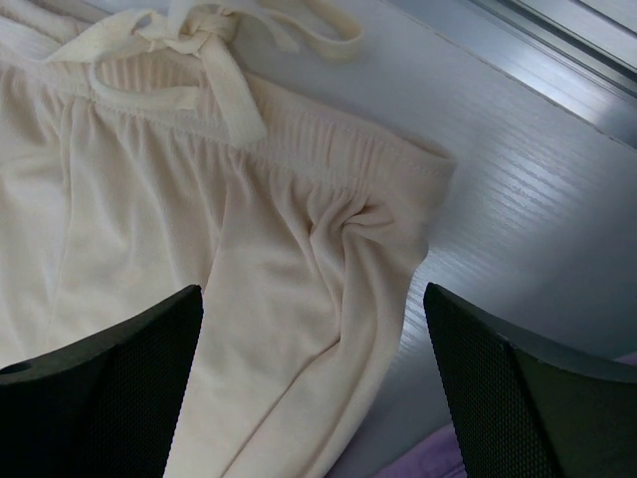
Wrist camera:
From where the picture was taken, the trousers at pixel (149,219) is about 188 mm away.
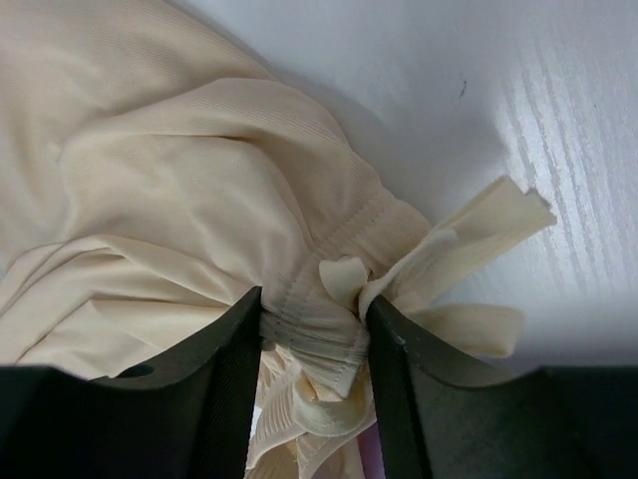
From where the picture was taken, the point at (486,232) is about 140 mm away.
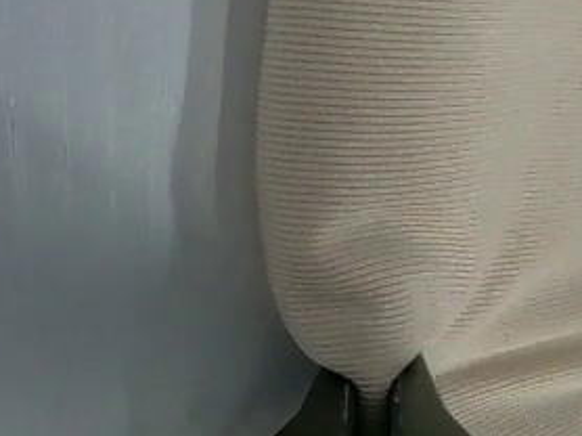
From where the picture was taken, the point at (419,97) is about 126 mm away.
